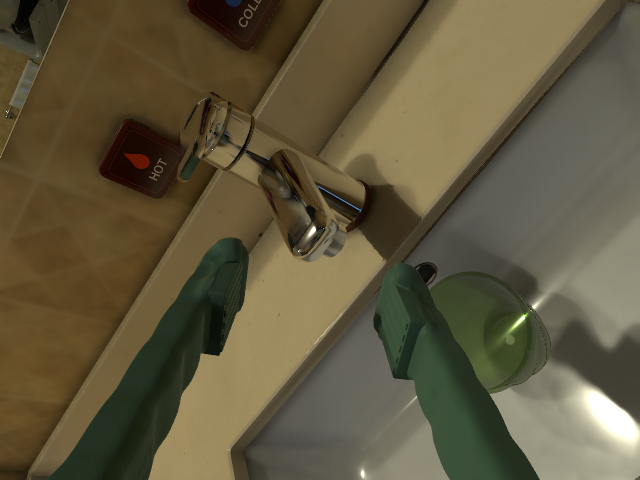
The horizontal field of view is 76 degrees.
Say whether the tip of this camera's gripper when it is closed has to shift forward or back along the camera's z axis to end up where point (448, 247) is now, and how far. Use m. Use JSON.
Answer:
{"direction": "forward", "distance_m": 0.160}

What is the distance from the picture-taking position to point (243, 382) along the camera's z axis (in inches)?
15.96

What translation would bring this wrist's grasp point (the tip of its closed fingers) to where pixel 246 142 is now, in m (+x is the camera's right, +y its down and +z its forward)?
(-0.049, -0.089, 0.113)

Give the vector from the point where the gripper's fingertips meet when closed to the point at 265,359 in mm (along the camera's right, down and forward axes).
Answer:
(-49, 93, 216)

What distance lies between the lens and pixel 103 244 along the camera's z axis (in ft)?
1.447

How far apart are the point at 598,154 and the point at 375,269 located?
199mm

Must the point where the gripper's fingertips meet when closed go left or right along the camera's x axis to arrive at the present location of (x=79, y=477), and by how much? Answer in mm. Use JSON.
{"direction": "left", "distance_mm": 39}

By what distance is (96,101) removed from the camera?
0.366 m

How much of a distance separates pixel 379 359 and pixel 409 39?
30.8 cm

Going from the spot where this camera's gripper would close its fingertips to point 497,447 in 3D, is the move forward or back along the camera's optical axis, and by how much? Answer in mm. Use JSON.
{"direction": "back", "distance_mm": 81}

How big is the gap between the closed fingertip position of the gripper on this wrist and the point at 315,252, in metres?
0.057

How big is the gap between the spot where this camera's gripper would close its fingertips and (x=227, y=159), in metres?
0.150

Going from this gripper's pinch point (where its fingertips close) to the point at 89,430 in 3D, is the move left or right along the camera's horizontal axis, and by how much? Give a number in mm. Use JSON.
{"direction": "left", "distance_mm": 42}

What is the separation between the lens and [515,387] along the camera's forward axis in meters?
0.348

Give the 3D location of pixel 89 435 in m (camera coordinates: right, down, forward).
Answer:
(-0.045, 0.038, 0.080)

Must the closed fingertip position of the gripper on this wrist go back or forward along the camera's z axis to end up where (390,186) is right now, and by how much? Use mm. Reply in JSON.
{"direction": "forward", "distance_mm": 169}

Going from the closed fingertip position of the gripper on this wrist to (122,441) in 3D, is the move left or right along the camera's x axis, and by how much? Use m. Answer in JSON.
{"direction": "left", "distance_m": 0.036}

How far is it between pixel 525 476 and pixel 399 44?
40.6 cm

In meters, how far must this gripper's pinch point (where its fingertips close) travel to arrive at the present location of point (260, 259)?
0.299

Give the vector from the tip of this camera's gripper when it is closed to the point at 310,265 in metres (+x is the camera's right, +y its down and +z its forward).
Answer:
(-0.006, 0.004, 0.215)
